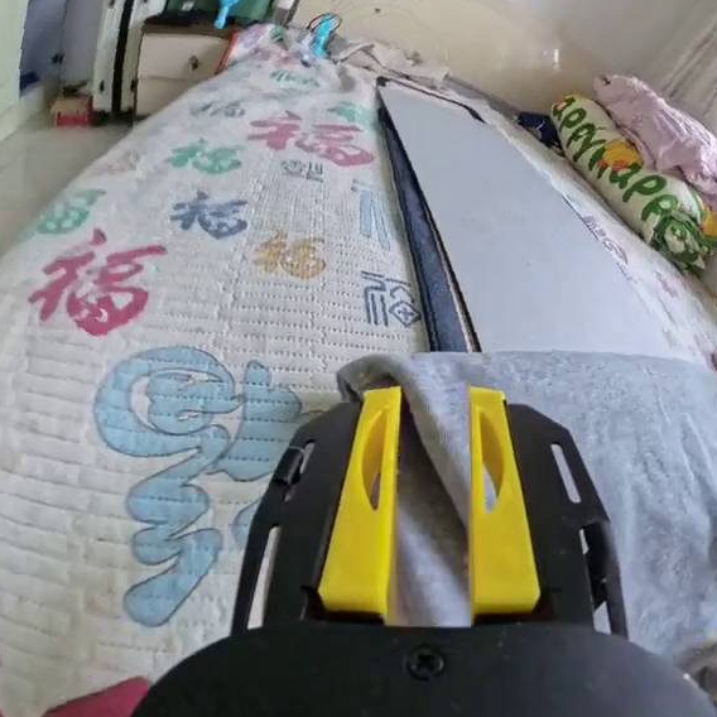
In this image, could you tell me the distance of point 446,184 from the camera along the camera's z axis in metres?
0.806

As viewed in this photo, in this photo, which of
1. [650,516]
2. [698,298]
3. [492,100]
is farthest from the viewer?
[492,100]

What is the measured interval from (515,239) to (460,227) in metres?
0.161

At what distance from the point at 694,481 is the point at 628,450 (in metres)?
0.160

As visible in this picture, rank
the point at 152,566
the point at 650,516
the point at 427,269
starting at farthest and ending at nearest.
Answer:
the point at 427,269, the point at 650,516, the point at 152,566

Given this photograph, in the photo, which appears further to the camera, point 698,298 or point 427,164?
point 698,298

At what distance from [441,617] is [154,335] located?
419 mm

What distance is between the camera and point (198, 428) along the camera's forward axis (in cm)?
34.0

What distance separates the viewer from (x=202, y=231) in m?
0.507

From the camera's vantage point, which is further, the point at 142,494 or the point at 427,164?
the point at 427,164

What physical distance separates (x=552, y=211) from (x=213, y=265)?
101.0 cm

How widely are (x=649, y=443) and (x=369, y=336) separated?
446 mm

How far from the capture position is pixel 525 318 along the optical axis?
54.7 cm

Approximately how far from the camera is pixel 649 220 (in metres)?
1.475

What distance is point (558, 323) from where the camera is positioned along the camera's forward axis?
22.41 inches

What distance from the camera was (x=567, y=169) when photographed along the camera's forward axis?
1.850 m

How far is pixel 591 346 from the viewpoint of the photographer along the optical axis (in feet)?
1.833

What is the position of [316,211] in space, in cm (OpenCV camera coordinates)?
(-8.1, -25.7, 60.5)

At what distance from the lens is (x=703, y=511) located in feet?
1.062

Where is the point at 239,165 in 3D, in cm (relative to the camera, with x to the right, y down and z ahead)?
(-25.4, -38.5, 65.5)

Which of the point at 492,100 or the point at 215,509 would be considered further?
the point at 492,100

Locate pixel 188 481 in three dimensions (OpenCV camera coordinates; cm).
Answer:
(-16.3, 11.0, 30.6)

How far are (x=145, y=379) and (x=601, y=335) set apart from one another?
29.67 inches
